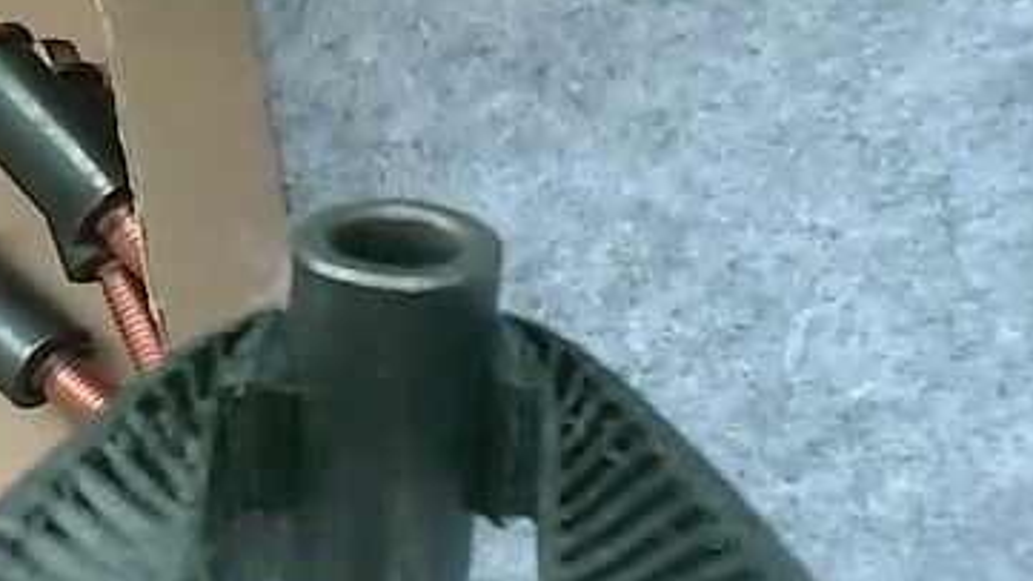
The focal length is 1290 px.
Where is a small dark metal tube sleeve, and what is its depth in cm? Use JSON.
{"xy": [402, 316], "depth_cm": 10.7}
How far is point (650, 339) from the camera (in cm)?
20.6
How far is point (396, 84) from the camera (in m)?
0.230
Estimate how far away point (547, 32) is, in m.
0.221
